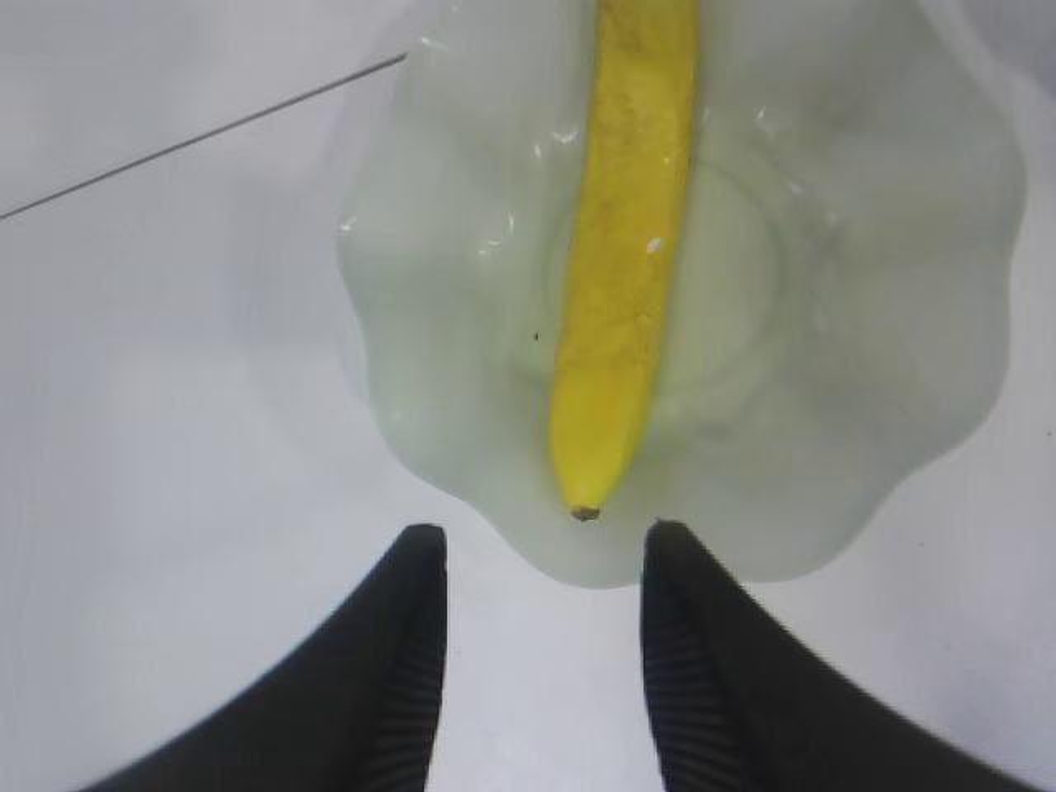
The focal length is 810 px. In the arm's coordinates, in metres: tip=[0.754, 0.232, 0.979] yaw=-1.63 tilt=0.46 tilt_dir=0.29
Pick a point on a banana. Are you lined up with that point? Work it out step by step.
Banana: at (619, 248)
Going straight down, the gripper lands at: (616, 489)
Error right in the picture ~ 0.001 m
Error up in the picture ~ 0.083 m
Picture right, in the arm's axes = (cos(yaw), sin(yaw)) = (cos(-1.63), sin(-1.63)) = (-0.059, -0.998)
Picture up, in the arm's axes = (-sin(yaw), cos(yaw)) = (0.998, -0.059)
Move = error right * picture right + error up * picture up = 0.001 * (-0.059, -0.998) + 0.083 * (0.998, -0.059) = (0.083, -0.006) m
New position = tip + move = (0.754, 0.232) + (0.083, -0.006) = (0.837, 0.226) m
Length of the move = sqrt(0.083**2 + (-0.006)**2) = 0.083 m
Lined up (within 0.02 m)? 0.083 >= 0.02, so no
